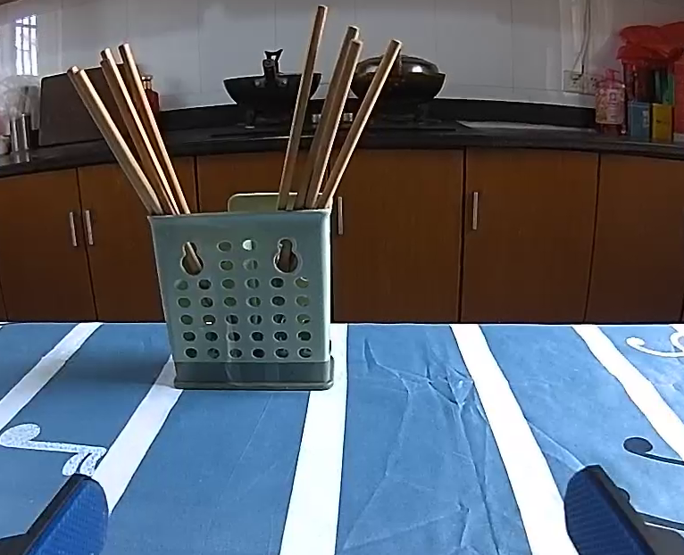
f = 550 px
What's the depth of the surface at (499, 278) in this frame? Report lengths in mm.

1619 mm

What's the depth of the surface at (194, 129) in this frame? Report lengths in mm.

1961 mm

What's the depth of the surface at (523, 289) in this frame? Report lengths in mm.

1625 mm

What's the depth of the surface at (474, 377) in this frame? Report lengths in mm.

446 mm

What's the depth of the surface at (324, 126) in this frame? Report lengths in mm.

355 mm

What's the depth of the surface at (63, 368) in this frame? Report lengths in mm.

460 mm

